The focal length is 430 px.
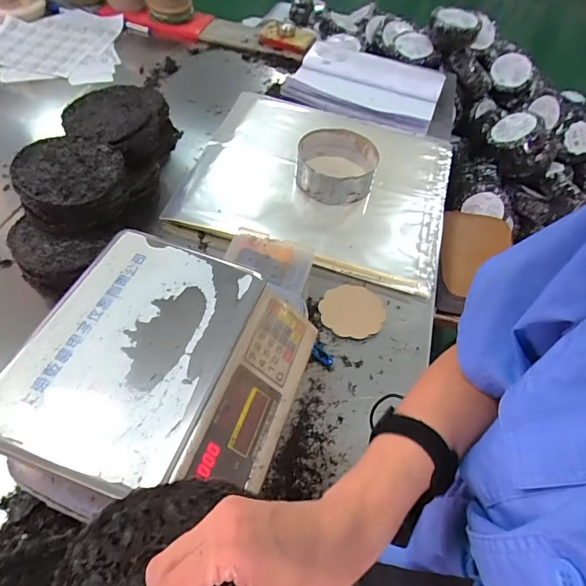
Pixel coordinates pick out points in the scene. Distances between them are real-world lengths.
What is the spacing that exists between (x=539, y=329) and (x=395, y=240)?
0.76 m

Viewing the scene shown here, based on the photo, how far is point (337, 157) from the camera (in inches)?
47.86

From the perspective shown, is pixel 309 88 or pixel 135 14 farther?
pixel 135 14

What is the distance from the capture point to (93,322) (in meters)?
0.54

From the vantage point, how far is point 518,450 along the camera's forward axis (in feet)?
0.86

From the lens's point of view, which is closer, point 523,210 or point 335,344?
point 335,344

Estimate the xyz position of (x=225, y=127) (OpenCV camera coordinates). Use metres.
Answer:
(-0.206, -0.508, 1.320)

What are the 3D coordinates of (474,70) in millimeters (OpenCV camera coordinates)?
(776, -952, 1844)

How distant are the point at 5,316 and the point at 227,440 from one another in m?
0.64

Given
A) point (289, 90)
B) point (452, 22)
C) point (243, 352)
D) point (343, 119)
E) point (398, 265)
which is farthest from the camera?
point (452, 22)

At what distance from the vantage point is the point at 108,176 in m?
0.87

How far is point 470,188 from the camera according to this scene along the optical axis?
1.75 metres

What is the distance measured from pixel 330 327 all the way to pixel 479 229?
760 mm

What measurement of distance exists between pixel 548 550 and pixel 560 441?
6.4 centimetres

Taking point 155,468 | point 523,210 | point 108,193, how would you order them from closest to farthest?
1. point 155,468
2. point 108,193
3. point 523,210

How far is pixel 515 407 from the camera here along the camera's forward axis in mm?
272

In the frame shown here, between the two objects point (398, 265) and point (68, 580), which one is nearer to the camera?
point (68, 580)

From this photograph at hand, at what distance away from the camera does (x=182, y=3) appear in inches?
59.87

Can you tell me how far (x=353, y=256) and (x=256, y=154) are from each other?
1.449 ft

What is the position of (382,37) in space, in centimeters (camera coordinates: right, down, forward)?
(41.9, -119.2, 201.1)

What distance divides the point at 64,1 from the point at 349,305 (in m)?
1.53

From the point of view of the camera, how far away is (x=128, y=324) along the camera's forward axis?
54.4cm

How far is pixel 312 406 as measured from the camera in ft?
2.63
